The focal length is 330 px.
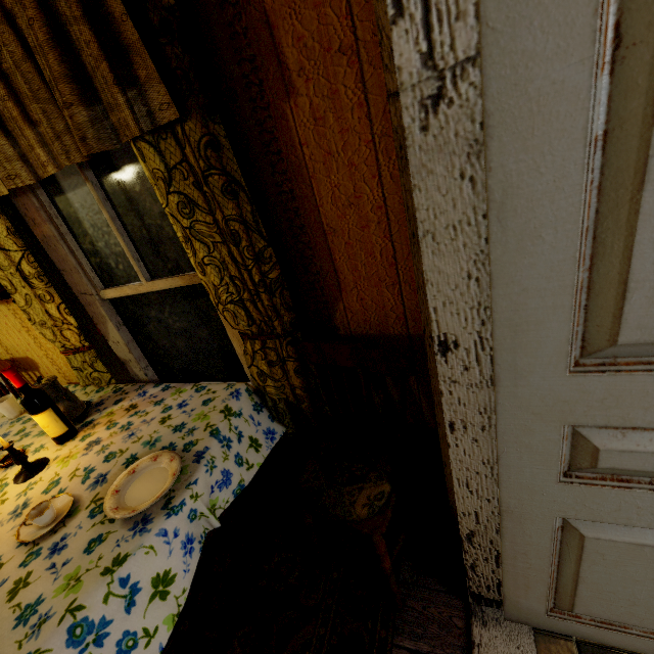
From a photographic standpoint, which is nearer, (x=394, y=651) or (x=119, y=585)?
(x=119, y=585)

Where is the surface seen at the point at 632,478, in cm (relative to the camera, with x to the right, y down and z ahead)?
(76, 38, 81)

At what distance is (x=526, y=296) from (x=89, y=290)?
2.30 meters

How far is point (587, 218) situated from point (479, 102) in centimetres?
27

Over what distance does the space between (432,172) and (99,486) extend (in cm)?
169

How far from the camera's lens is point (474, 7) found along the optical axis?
483 mm

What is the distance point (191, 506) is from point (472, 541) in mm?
1031

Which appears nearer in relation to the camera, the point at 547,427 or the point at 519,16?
the point at 519,16

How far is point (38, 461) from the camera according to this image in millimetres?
1635

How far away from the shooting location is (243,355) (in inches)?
67.0

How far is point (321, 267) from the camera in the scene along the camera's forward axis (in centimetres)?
145

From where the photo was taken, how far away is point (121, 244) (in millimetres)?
1764

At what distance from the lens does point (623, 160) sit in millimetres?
505

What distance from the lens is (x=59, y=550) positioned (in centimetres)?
116

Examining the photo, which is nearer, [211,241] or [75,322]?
[211,241]

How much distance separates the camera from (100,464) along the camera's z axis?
1510 mm

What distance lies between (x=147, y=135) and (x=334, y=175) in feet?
2.27

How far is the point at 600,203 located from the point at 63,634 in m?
1.66

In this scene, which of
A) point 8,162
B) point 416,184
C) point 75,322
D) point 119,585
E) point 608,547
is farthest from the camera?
point 75,322

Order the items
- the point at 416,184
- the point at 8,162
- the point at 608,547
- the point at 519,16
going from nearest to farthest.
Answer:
1. the point at 519,16
2. the point at 416,184
3. the point at 608,547
4. the point at 8,162

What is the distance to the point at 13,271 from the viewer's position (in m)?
1.90

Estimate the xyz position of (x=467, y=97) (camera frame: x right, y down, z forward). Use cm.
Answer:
(23, -38, 54)

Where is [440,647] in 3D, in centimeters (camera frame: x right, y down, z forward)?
(46, 130, 132)
